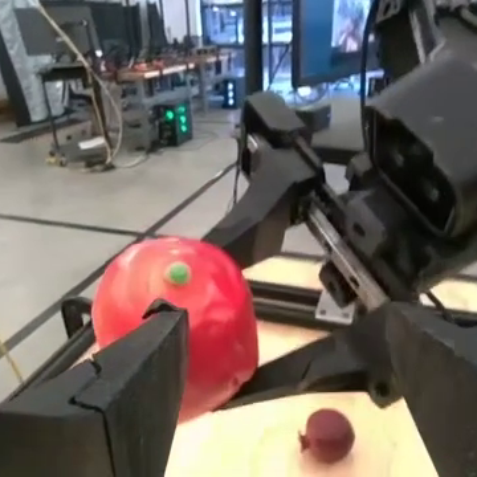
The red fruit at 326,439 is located 0.34 meters from the end effector's fingertips.
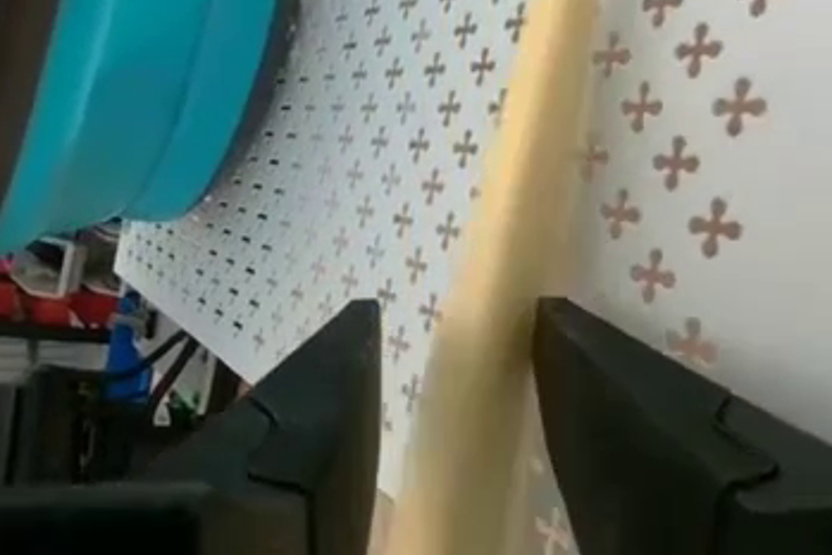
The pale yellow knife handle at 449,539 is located 0.03 meters from the end effector's fingertips.
